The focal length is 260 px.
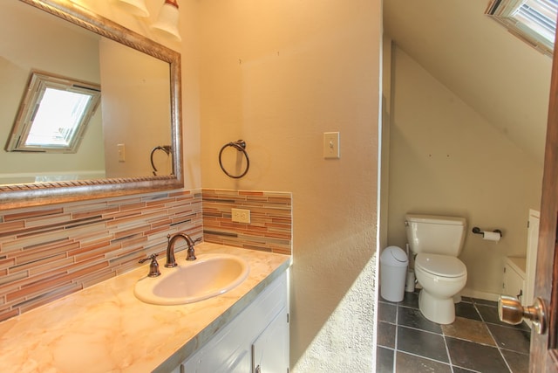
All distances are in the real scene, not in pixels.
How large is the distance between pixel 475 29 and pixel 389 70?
3.81 feet

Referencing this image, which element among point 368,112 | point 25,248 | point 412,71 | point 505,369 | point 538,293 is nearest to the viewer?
point 538,293

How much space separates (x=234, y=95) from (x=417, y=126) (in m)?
1.88

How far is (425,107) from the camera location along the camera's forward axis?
2391 mm

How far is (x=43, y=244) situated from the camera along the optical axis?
2.79 feet

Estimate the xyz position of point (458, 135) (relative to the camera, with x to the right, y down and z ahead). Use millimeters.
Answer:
(1620, -457, 2309)

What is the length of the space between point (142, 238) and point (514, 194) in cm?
284

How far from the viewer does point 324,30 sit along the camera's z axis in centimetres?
117

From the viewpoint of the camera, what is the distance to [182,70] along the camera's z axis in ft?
4.45

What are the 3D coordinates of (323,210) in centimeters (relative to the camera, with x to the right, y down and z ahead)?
(21, 11, 124)

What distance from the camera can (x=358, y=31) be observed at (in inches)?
44.0

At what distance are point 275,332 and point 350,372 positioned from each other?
0.44 m

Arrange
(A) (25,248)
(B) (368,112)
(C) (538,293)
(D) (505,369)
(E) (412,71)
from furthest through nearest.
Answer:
(E) (412,71) > (D) (505,369) > (B) (368,112) > (A) (25,248) > (C) (538,293)

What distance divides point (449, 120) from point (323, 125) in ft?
5.83

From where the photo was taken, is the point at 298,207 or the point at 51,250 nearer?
the point at 51,250

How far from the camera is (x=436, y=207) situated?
2.43m

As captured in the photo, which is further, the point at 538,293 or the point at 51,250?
the point at 51,250

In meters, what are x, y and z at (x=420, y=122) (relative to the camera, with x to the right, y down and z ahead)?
(1.34, -0.60, 2.42)

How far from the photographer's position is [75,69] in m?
0.94

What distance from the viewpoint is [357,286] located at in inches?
47.3

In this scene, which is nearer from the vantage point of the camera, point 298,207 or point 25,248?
point 25,248

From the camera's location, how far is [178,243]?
1355mm

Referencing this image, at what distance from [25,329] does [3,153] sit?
0.52 meters
